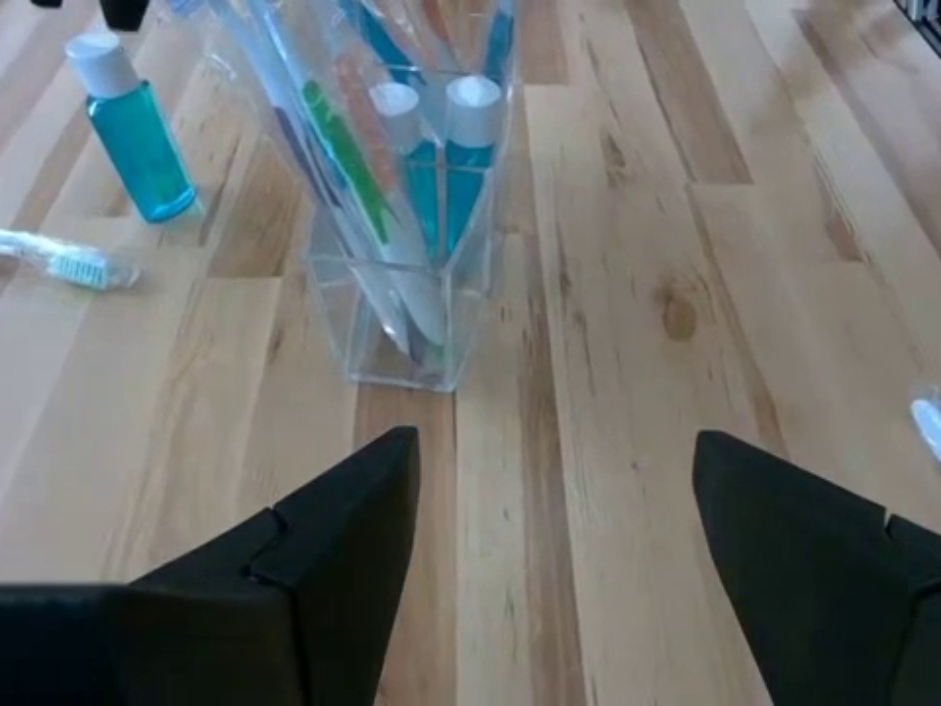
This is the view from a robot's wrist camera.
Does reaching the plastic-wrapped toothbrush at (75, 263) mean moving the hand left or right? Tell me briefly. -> From what I can see, left.
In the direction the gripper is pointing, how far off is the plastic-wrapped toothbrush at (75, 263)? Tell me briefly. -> Around 20 cm forward.
